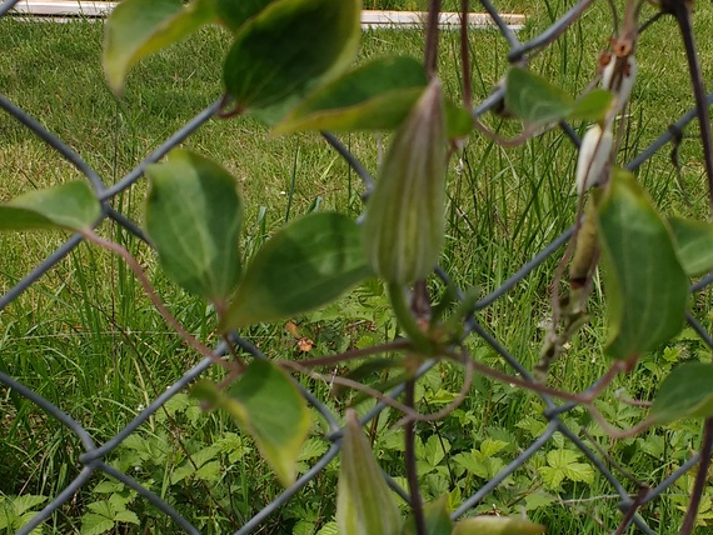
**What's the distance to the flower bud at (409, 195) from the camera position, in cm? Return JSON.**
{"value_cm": 37}

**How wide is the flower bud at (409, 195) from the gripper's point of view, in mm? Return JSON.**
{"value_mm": 17}

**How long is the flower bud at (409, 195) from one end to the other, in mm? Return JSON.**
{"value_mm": 48}

